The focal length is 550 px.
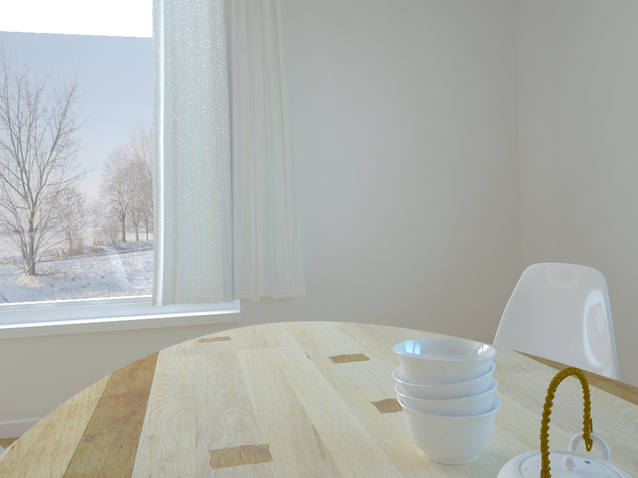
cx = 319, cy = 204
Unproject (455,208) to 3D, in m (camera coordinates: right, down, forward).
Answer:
(0.80, 0.02, 3.24)

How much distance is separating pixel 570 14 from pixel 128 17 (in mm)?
2316

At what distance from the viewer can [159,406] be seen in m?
1.05

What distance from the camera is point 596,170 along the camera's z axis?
2.71 metres

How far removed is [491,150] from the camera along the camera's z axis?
3.30 m

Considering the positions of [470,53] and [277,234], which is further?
[470,53]

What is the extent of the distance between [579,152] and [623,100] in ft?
1.21

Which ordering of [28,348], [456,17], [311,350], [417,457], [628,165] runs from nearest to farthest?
[417,457], [311,350], [628,165], [28,348], [456,17]

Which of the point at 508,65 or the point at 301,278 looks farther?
the point at 508,65

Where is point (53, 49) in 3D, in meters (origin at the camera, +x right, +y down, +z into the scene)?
(-1.37, -0.80, 2.84)

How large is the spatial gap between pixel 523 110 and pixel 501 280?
102 centimetres

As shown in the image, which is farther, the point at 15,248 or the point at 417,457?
the point at 15,248

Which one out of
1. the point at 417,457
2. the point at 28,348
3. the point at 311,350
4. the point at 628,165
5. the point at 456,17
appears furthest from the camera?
the point at 456,17

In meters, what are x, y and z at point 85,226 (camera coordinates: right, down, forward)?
(-1.22, 0.12, 2.87)

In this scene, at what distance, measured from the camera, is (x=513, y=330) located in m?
1.80

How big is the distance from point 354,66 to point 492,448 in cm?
254

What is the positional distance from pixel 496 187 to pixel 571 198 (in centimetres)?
50

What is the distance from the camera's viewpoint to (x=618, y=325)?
259 cm

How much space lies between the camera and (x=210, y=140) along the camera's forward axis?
2.83 meters

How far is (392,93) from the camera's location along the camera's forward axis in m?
3.16

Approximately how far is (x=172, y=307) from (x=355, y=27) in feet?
6.06

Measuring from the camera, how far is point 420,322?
3.19m

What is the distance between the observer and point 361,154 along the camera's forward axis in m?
3.12
